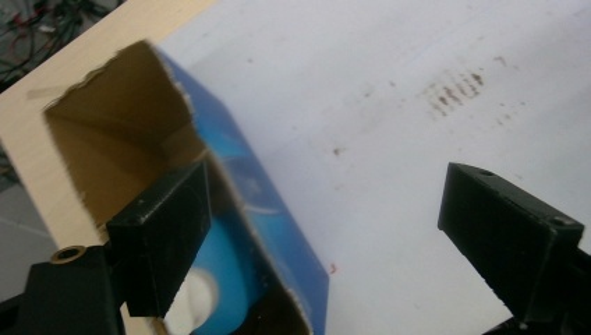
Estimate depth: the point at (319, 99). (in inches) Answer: 14.3 inches
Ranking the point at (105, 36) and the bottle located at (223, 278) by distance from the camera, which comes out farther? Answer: the point at (105, 36)
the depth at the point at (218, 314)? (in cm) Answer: 18.0 centimetres
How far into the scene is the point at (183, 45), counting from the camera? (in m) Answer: 0.389 metres
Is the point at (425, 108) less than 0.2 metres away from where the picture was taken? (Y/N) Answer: N
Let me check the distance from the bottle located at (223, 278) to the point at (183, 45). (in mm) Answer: 320 millimetres
